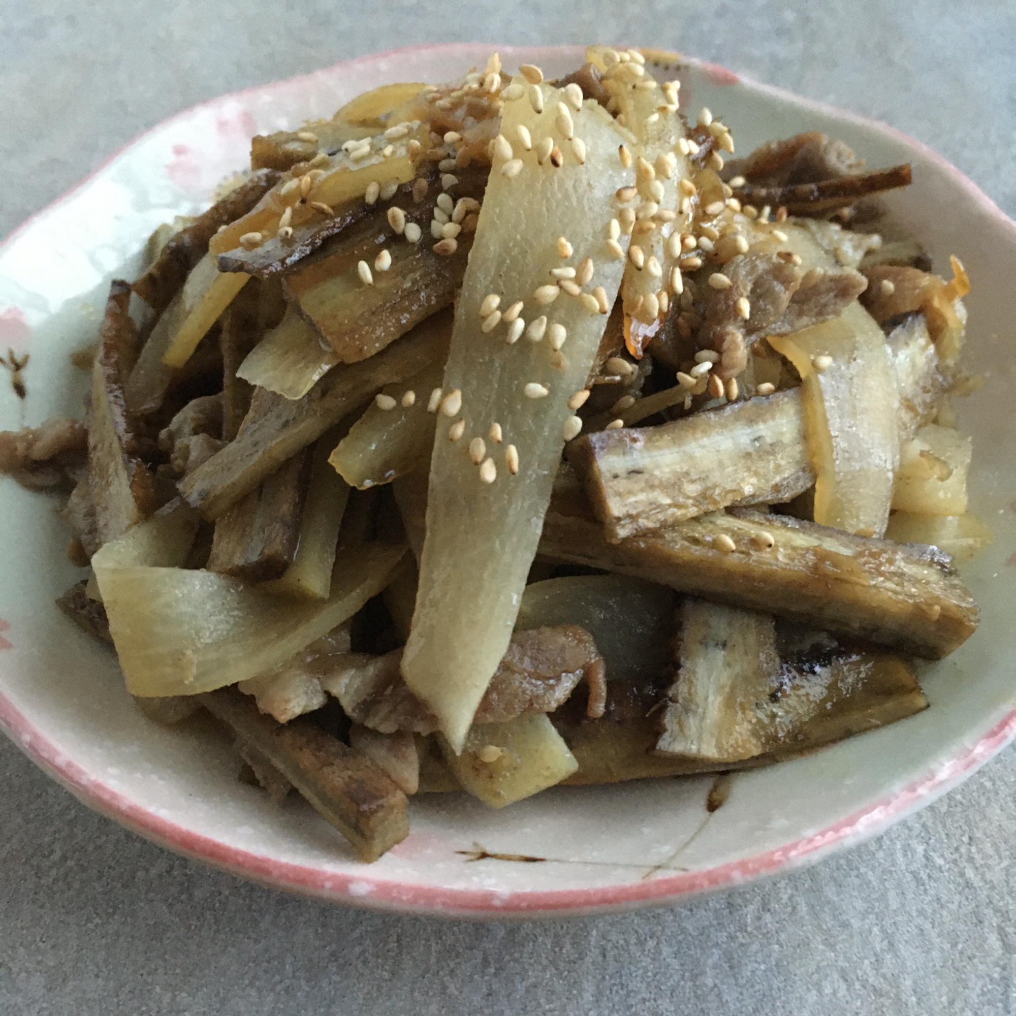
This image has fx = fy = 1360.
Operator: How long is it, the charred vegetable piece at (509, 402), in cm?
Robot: approx. 7.0 centimeters
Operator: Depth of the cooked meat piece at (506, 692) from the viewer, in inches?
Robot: approx. 5.8 inches
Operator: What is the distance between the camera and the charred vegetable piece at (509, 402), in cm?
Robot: approx. 14.6 centimeters
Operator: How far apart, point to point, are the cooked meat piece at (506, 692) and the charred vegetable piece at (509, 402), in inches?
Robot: approx. 1.2 inches
